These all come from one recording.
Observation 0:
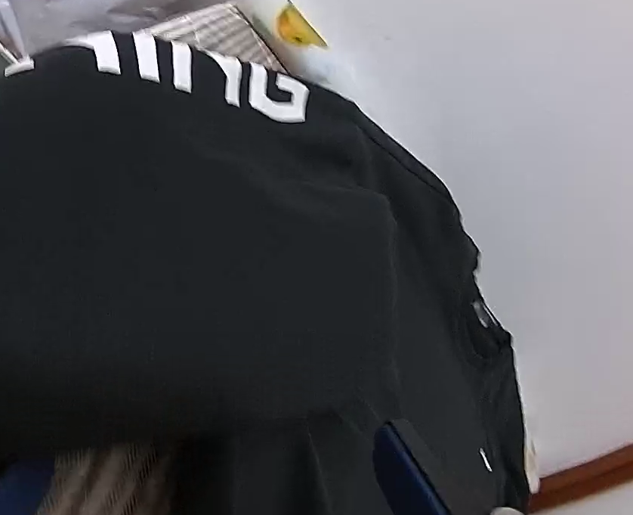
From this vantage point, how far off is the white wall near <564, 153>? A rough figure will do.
Relative to the camera, the white wall near <564, 153> sits at a depth of 46 cm.
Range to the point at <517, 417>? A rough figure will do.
The camera sees the point at <517, 417> at a depth of 58 cm.
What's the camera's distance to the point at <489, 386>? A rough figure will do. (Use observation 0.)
The z-distance from the camera to the point at <489, 386> is 54 cm.
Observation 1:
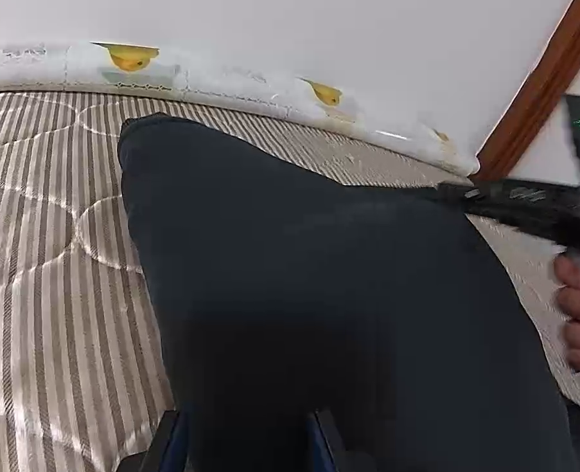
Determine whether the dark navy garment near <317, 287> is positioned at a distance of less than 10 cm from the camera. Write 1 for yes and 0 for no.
0
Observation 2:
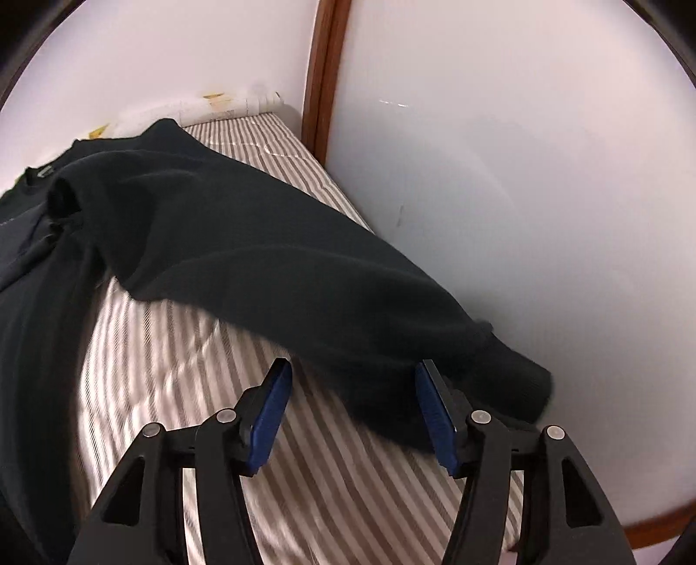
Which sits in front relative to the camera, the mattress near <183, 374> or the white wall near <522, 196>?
When the mattress near <183, 374> and the white wall near <522, 196> are compared by distance to the camera, the closer is the mattress.
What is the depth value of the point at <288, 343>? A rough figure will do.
The image puts the point at <288, 343> at a depth of 11 cm.
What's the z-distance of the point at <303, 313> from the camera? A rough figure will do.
The distance from the camera to the point at <303, 313> comes out to 12 cm.
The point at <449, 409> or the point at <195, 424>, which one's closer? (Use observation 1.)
Of the point at <195, 424> and the point at <449, 409>, the one in front from the camera's view is the point at <195, 424>.
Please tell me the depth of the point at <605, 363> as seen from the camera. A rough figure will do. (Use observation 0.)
The depth of the point at <605, 363> is 62 cm.
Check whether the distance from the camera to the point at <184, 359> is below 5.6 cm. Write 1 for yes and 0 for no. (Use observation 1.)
0
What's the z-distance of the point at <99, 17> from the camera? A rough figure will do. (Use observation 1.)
The point at <99, 17> lies at roughly 32 cm from the camera.
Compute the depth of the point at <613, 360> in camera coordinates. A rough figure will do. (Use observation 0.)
From where the picture was taken, the point at <613, 360> is about 61 cm away.
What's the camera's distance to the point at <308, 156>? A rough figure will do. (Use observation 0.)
The distance from the camera to the point at <308, 156> is 29 cm.
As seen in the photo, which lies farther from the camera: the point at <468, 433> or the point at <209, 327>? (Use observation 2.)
Ranking the point at <468, 433> and the point at <209, 327> by depth, the farther comes out as the point at <209, 327>.
